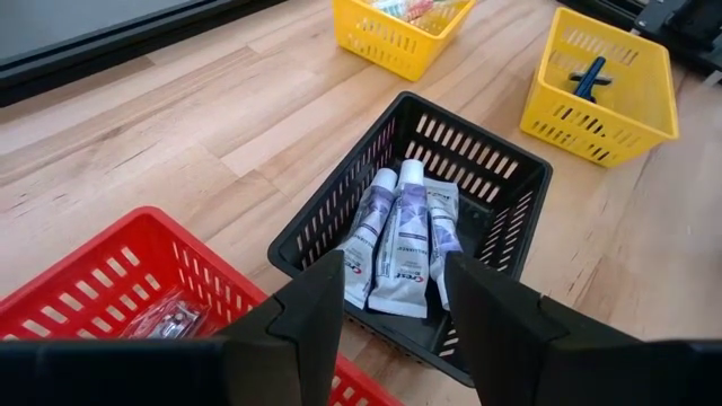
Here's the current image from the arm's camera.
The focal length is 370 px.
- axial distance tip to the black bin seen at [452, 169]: 0.17 meters
